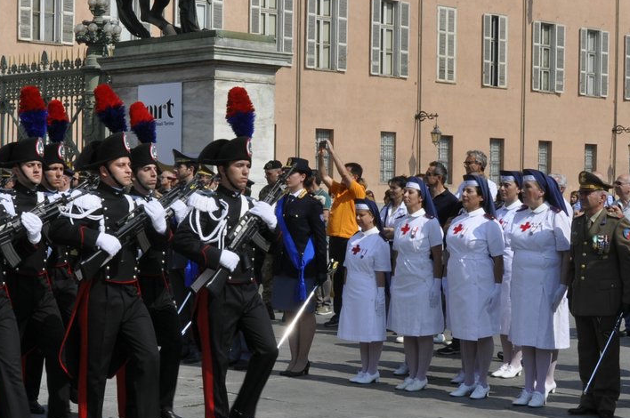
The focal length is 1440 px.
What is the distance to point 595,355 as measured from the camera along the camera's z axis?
10898mm

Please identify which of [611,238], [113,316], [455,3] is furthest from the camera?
[455,3]

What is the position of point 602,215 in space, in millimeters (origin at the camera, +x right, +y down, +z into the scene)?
(2121, 50, 10799)

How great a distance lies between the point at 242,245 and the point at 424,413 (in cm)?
254

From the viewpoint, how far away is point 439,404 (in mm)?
11368

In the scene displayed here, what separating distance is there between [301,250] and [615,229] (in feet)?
10.6

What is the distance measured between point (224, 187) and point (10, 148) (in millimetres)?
1383

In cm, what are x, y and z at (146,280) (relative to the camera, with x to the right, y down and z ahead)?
(-109, 46, 926)

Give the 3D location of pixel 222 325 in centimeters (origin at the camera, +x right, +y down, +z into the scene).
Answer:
(-58, 72, 892)

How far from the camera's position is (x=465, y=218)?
1188cm

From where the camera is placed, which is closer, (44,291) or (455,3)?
(44,291)

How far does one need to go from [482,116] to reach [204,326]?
39.1m

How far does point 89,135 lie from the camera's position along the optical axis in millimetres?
15999

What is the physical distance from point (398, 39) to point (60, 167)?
3576 centimetres

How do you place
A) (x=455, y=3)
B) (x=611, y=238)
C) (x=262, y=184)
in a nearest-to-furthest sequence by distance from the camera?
1. (x=611, y=238)
2. (x=262, y=184)
3. (x=455, y=3)

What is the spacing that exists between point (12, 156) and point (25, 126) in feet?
1.87

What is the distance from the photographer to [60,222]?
27.6ft

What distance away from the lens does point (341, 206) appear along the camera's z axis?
50.6ft

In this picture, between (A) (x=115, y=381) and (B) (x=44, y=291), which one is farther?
(A) (x=115, y=381)

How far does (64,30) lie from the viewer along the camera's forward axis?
119 feet

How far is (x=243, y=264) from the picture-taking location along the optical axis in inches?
357

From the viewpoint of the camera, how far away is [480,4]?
47299 millimetres

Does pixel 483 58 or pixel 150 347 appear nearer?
pixel 150 347
